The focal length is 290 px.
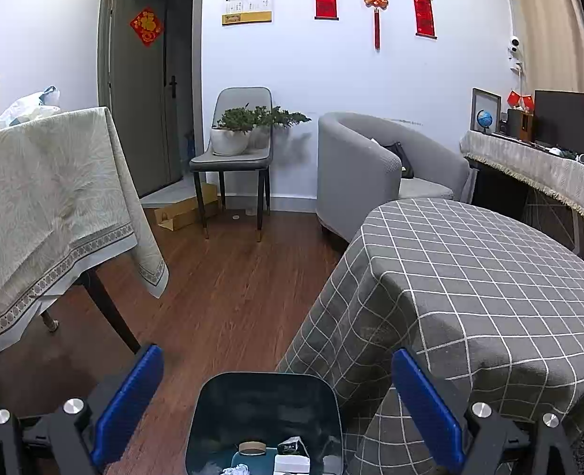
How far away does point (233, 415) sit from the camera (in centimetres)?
48.9

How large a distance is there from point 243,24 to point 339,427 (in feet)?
6.645

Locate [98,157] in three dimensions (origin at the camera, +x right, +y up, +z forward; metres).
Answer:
(-0.344, 0.154, 0.424)

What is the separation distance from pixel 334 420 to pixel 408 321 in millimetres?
234

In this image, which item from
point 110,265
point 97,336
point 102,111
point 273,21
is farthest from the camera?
point 273,21

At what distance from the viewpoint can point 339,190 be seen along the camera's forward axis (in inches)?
51.56

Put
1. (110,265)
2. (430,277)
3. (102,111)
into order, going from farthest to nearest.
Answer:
(110,265), (102,111), (430,277)

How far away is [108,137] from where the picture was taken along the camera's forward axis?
44.1cm

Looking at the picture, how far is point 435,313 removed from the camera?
241mm

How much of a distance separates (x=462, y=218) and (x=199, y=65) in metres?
1.821

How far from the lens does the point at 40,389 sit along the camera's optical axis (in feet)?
1.865

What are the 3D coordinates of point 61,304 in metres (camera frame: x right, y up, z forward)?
(-1.028, -0.274, 0.967)

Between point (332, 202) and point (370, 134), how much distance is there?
53.9 centimetres

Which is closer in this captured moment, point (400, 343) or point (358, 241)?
point (400, 343)

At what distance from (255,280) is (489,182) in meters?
1.513

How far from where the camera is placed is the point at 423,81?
1.527 metres

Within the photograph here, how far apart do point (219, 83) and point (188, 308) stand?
1.426 metres

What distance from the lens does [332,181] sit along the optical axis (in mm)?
1340

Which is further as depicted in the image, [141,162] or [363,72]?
[141,162]

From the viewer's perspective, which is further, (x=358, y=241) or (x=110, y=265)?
(x=110, y=265)

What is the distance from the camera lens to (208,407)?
422 millimetres

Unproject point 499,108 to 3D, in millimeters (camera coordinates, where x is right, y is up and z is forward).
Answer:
(1441, 927, 1483)

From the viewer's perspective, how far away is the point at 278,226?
5.746 feet
